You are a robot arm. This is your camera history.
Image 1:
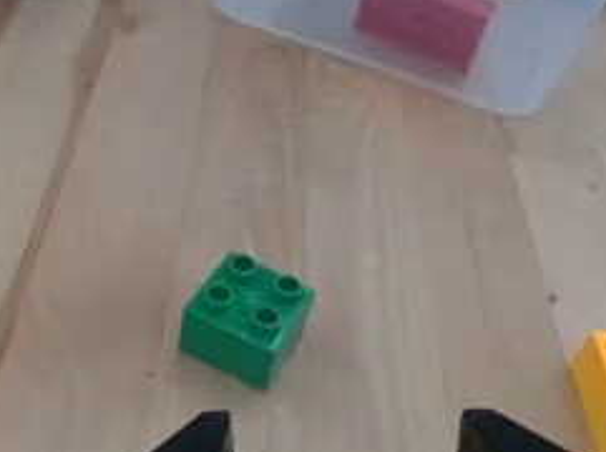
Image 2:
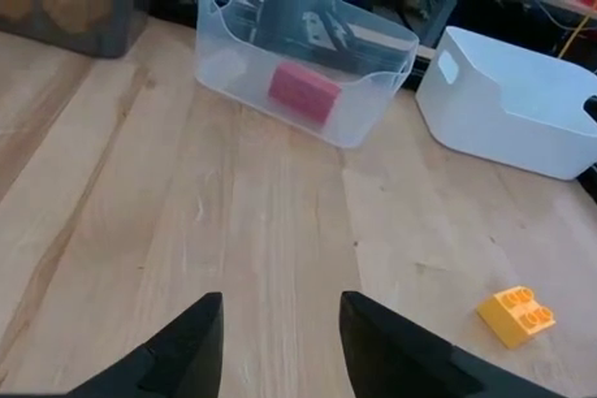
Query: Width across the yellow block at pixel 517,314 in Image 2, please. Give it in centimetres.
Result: Around 3.5 centimetres, I'd say.
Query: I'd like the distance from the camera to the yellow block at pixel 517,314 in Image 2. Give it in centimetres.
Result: Approximately 25.7 centimetres.
